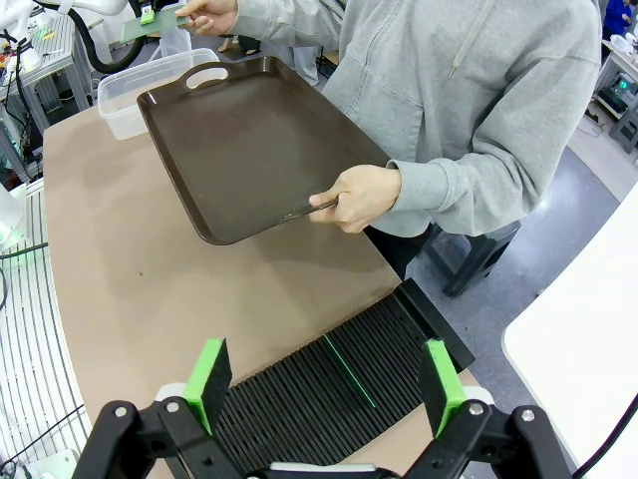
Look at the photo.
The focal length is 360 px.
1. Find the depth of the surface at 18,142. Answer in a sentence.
It's roughly 156.3 cm from the lens.
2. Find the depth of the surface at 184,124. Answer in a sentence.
It's roughly 53.4 cm from the lens.
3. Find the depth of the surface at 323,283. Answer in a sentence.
It's roughly 62.4 cm from the lens.
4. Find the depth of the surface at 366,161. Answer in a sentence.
It's roughly 55.1 cm from the lens.
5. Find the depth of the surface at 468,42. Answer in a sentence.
It's roughly 42.2 cm from the lens.
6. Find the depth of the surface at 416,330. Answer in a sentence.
It's roughly 57.4 cm from the lens.
